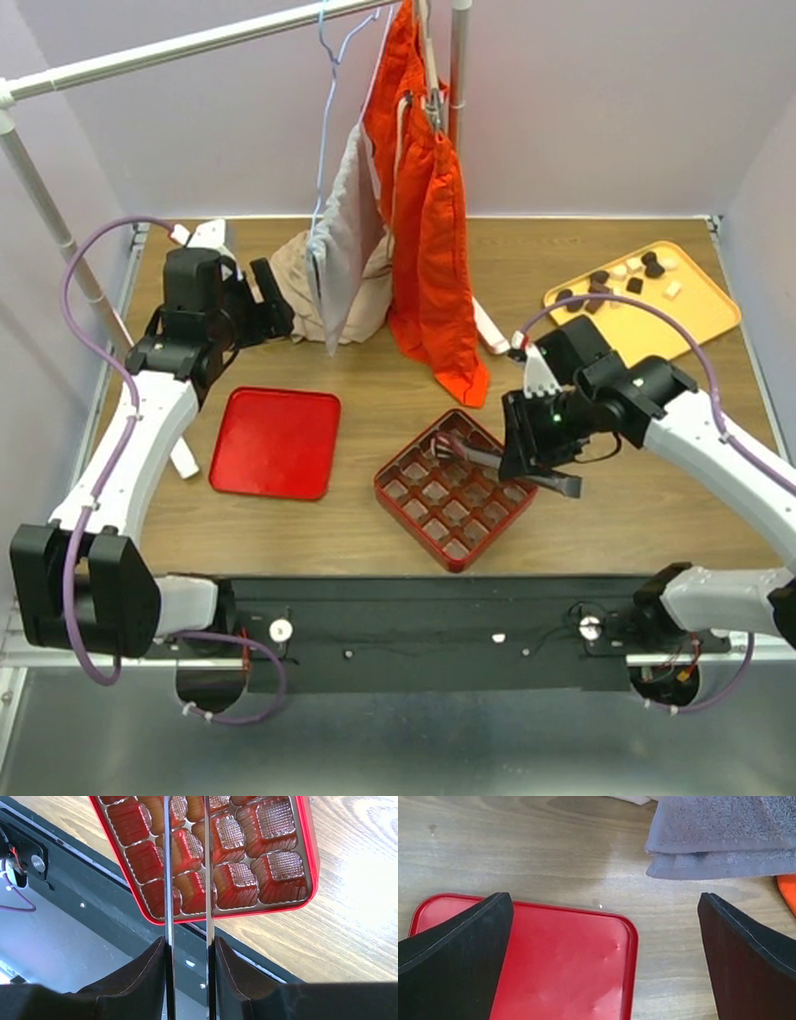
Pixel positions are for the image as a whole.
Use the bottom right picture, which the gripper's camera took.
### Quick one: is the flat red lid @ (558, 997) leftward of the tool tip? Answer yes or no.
yes

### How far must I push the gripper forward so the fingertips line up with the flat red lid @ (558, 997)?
36 millimeters

